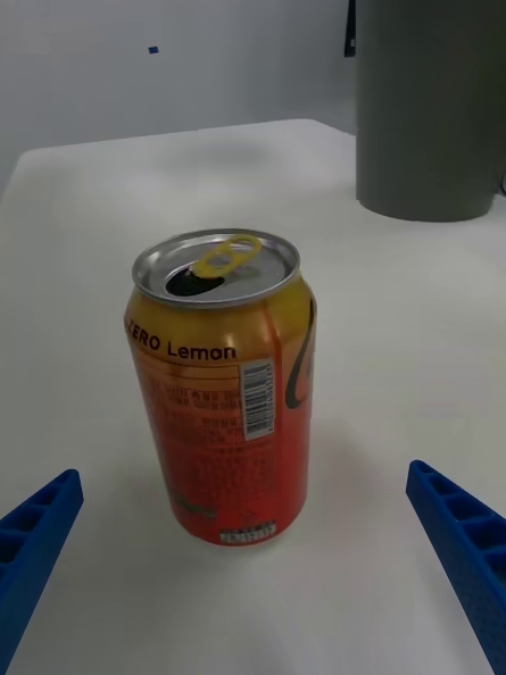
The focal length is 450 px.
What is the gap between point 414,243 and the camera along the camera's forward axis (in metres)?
0.447

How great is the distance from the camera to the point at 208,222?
51.8cm

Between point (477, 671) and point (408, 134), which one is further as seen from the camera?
point (408, 134)

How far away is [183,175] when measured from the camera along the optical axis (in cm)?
68.2

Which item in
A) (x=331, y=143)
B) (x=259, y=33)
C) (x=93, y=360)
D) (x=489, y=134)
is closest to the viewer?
(x=93, y=360)

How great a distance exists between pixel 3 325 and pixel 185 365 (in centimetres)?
27.3

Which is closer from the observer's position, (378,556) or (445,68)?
(378,556)

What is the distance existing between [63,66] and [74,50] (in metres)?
0.060

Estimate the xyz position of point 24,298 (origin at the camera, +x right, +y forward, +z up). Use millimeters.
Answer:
(-195, 378, 33)

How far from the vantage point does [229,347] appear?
129mm

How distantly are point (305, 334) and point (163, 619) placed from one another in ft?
0.397

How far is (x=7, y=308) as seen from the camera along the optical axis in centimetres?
36.3

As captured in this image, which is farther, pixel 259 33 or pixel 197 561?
pixel 259 33

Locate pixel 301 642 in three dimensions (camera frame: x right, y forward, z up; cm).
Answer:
(1.8, 15.8, -11.1)

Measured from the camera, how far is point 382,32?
0.421 m

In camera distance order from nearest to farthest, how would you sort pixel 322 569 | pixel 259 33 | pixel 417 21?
pixel 322 569
pixel 417 21
pixel 259 33

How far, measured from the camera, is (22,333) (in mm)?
332

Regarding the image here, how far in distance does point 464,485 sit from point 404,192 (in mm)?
359

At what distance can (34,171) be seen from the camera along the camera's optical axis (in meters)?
0.730

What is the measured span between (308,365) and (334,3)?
175.2 cm

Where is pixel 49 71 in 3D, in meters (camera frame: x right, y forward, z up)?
(-0.644, 1.410, 0.843)

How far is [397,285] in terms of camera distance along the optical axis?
37.9cm

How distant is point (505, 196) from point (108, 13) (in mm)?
1384
